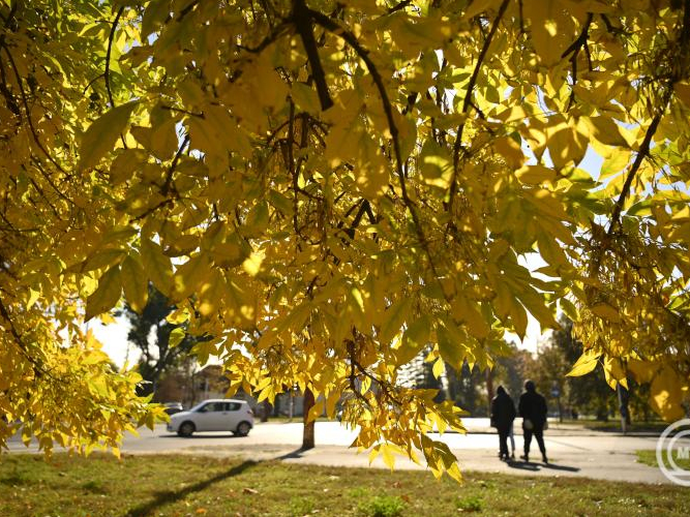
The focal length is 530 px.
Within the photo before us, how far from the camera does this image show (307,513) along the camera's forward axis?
253 inches

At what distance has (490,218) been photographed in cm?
175

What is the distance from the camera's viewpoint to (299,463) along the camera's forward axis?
35.4 ft

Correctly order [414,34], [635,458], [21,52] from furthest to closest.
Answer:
[635,458]
[21,52]
[414,34]

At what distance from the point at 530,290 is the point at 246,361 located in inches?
90.6

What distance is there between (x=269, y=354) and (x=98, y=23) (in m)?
2.36

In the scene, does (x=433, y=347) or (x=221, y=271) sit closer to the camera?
(x=221, y=271)

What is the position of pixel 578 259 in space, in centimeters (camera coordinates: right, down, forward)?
(94, 0, 214)

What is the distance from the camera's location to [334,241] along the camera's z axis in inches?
74.6

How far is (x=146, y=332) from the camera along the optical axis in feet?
153

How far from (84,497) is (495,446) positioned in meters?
12.5

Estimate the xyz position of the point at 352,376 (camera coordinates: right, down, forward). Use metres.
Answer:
(0.04, 0.60, 2.70)

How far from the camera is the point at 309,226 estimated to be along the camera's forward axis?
2239mm

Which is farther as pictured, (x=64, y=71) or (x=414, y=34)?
(x=64, y=71)

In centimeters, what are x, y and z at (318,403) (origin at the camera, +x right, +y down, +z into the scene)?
(-16, 84, 306)

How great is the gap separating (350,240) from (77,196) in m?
1.99

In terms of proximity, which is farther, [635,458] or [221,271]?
[635,458]

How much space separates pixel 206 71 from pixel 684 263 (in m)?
1.75

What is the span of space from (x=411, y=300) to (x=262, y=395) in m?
2.20

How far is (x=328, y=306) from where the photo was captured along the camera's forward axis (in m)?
1.75

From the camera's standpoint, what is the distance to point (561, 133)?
1304 mm

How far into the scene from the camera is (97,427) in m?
4.23

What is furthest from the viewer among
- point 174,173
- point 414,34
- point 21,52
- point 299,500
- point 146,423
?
point 299,500
